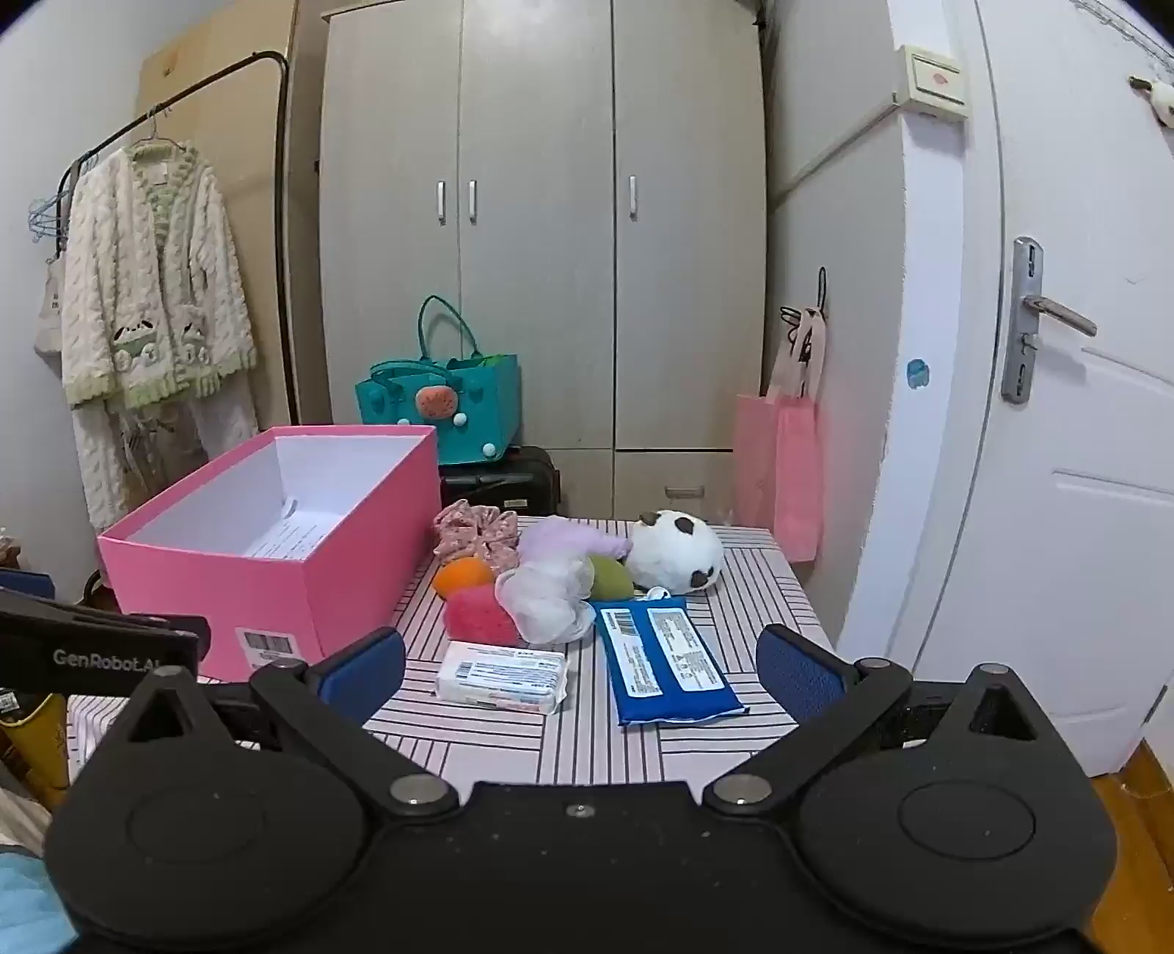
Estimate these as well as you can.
1. Imagine looking back at the camera from the far side of the scene. Would the orange ball at 467,571 be on your right or left compared to the blue packet at 666,677?
Right.
2. If this camera image were flipped horizontally twice, which side of the blue packet at 666,677 would the pink pompom at 475,617 be on: left or right?
Left.
3. Sweeping a sheet leftward across the whole view, which ends up covered last: the white panda plush at 674,555 or the orange ball at 467,571?
The orange ball.
4. Sweeping the pink pompom at 475,617 farther from the white panda plush at 674,555: fingers go on which side of the pink pompom at 475,617, right or left, in the camera view?
Right.
